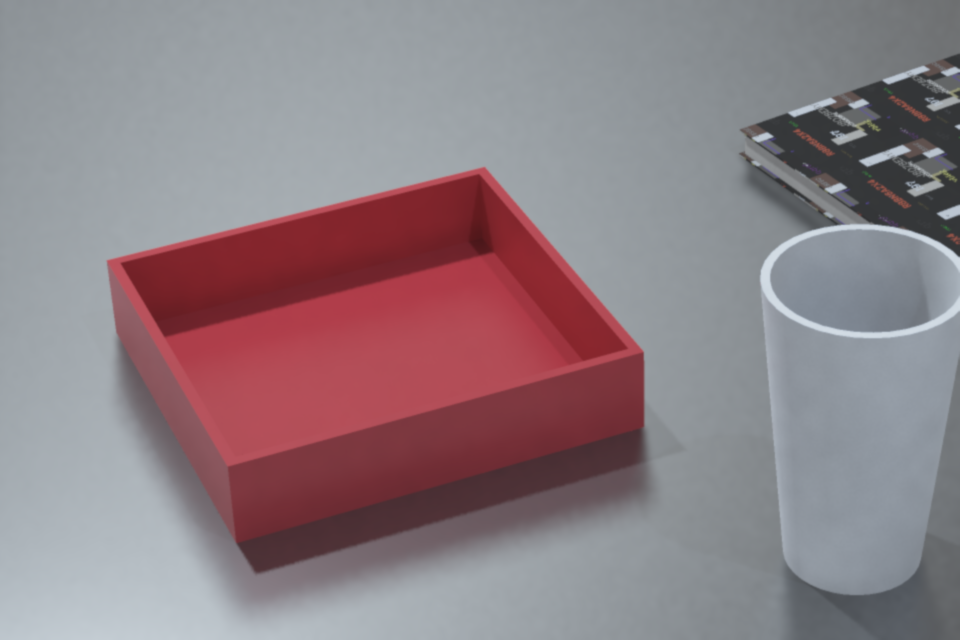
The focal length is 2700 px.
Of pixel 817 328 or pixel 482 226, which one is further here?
pixel 482 226

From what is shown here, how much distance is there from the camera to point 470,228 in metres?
1.09

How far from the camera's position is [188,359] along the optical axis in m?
1.03

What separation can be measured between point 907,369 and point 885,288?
5.7cm

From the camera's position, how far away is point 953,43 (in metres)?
1.22

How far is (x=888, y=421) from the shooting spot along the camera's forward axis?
855mm

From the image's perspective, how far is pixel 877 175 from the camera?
1.10 m

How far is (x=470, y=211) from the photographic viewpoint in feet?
3.56

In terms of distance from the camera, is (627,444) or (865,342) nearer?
(865,342)

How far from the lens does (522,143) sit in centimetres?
116.2

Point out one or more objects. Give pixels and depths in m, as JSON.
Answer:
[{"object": "cup", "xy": [859, 397], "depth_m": 0.849}]

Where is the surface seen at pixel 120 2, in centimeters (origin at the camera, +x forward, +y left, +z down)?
(128.8, 17.2, -15.2)

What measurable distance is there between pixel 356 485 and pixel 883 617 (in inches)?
7.45

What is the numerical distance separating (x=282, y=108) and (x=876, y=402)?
423 mm

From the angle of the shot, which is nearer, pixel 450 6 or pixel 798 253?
pixel 798 253

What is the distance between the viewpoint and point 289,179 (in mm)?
1144

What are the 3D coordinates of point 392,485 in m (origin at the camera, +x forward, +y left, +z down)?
(0.953, 0.031, 0.058)

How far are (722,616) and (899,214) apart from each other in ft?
0.81
